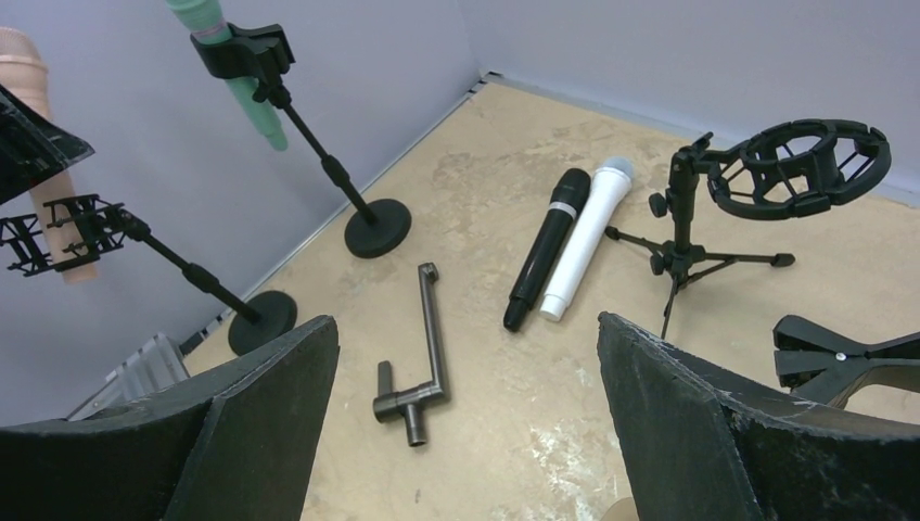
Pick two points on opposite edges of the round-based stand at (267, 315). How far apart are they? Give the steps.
Physical size ≈ 11.4 cm
Endpoints: (228, 337), (294, 301)
Size in the image = sqrt((294 - 228)^2 + (337 - 301)^2) = 75 px
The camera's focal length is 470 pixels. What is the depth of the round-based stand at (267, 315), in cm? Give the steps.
Depth = focal length * physical size / size in the image = 470 * 11.4 / 75 = 71.4 cm
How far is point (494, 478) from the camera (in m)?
0.47
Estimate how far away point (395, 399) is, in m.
0.53
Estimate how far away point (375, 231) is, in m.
0.71
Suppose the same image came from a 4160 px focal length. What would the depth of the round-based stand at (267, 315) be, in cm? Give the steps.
Depth = focal length * physical size / size in the image = 4160 * 11.4 / 75 = 632.3 cm
